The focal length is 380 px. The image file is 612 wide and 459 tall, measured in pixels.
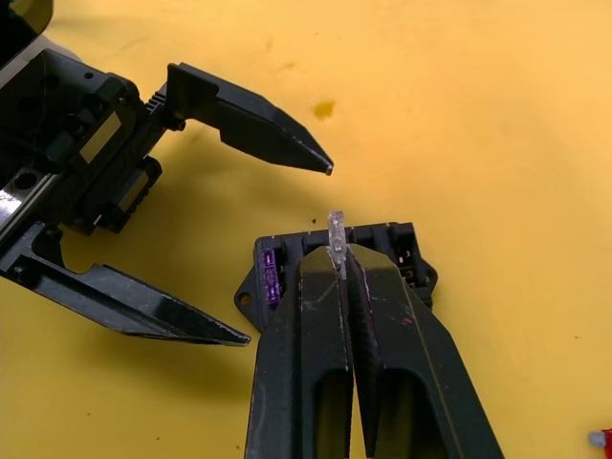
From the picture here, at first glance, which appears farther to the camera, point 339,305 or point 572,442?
point 572,442

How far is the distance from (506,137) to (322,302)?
0.173 meters

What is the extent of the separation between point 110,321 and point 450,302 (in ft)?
0.425

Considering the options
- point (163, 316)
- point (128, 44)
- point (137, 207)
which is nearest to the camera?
point (163, 316)

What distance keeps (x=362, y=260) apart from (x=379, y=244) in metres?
0.062

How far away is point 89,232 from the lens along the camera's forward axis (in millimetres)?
150

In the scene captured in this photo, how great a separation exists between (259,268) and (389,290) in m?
0.076

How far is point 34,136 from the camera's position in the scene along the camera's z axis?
0.388 feet

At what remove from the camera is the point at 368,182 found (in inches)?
7.19

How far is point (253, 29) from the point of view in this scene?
0.741 ft

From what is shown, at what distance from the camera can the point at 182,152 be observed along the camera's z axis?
0.613 feet

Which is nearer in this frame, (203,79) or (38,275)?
(38,275)

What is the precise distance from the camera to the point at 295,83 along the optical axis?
20.9cm

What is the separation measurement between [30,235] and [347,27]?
0.202 m

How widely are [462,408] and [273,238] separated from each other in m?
0.097

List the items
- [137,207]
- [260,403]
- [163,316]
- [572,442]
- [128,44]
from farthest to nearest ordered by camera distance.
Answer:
[128,44] > [137,207] > [572,442] > [163,316] > [260,403]

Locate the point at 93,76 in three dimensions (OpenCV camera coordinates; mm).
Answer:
(-74, -51, 128)

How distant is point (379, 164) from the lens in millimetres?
187

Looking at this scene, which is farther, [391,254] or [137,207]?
[137,207]

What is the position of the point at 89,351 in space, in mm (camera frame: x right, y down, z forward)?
(-87, 51, 148)

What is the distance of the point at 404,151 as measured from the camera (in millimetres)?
191

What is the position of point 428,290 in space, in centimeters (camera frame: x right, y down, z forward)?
(4.7, 2.6, 14.5)

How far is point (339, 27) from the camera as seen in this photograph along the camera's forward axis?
0.229 m
